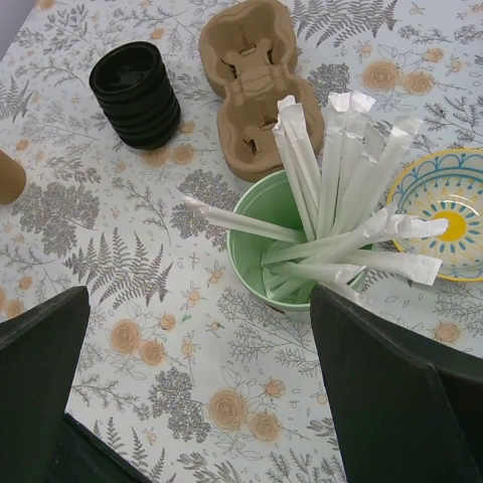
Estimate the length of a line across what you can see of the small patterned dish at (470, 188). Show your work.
Real size ≈ 12.0 cm
Edges: (455, 149), (455, 280)
Size in the image = 280 - 149 = 131 px
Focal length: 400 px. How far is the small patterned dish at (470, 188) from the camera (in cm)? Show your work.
Distance from the camera = focal length · real size / size in the image = 400 · 12.0 / 131 = 36.6 cm
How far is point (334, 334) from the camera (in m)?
0.122
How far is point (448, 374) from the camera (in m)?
0.069
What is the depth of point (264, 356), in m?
0.417
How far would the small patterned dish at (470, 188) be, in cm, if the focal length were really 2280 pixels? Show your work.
Distance from the camera = focal length · real size / size in the image = 2280 · 12.0 / 131 = 208.9 cm
